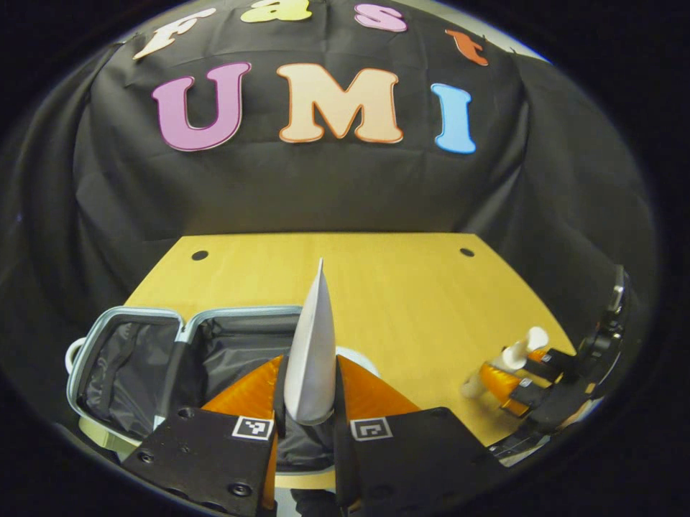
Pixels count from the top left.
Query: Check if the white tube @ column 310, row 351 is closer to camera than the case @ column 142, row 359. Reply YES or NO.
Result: YES
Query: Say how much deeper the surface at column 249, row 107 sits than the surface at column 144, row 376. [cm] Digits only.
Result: 21.8
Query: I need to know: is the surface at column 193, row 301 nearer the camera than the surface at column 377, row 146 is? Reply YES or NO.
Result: YES
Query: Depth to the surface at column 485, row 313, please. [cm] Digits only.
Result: 45.8
